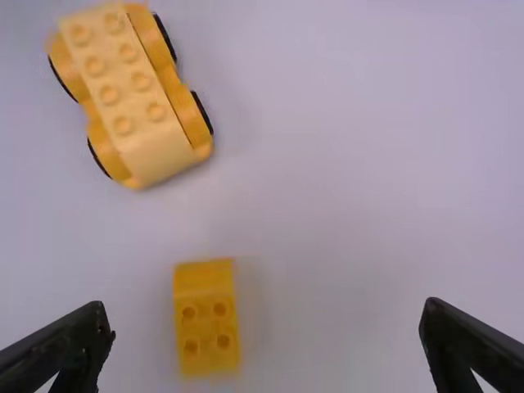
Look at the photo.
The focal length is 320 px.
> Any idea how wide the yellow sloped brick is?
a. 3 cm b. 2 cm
a.
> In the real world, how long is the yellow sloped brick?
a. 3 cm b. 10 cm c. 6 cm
c.
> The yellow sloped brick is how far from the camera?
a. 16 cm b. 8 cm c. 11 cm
a.
